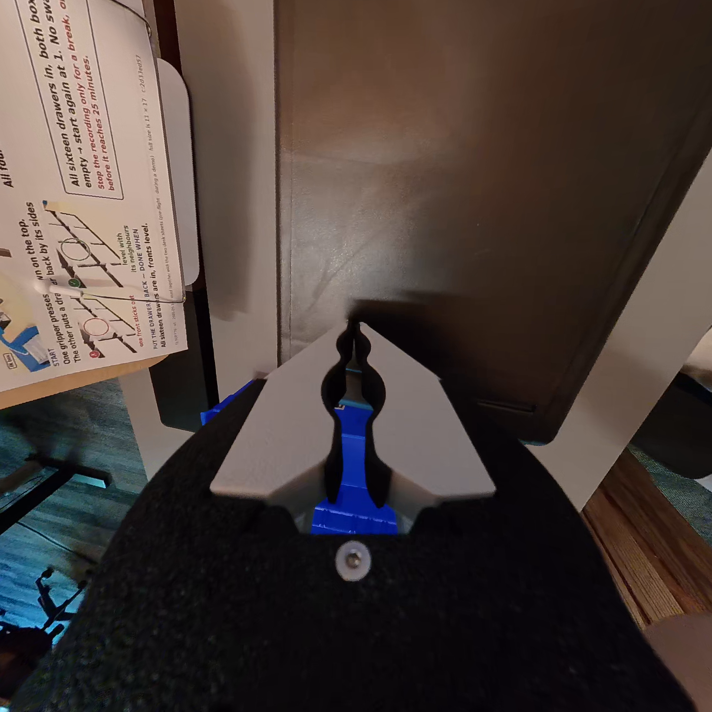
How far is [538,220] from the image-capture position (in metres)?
0.12

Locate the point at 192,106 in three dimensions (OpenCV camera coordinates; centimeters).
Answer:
(-17.0, -25.9, 31.0)

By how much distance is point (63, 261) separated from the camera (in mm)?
228

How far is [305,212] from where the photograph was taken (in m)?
0.13

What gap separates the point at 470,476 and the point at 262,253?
0.36m

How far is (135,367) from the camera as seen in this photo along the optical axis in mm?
298

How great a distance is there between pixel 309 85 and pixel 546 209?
0.10 meters

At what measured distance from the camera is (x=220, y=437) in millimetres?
77

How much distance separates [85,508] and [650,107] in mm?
3061

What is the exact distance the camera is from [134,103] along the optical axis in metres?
0.21

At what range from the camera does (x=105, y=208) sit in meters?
0.23

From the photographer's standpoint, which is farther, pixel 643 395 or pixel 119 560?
pixel 643 395

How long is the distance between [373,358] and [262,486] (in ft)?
0.19

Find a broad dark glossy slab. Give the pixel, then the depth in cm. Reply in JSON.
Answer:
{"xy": [462, 193], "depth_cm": 11.9}

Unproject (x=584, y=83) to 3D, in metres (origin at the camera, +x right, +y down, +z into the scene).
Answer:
(0.077, -0.091, 0.100)

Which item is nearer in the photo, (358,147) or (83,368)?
(358,147)

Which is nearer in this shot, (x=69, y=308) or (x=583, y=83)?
(x=583, y=83)

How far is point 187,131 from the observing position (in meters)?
0.32
